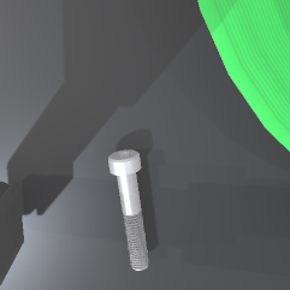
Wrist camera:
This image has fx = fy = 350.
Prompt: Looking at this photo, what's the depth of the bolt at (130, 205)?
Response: 10.4 centimeters.

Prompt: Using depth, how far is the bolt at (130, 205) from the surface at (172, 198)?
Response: 1.5 centimeters.

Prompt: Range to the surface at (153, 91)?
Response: 10.1 centimeters.

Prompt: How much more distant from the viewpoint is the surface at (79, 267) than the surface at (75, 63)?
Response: 2.2 centimeters.

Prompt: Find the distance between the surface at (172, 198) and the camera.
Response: 11.2 centimeters.

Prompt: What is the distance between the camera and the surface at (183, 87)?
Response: 10.0 centimeters.

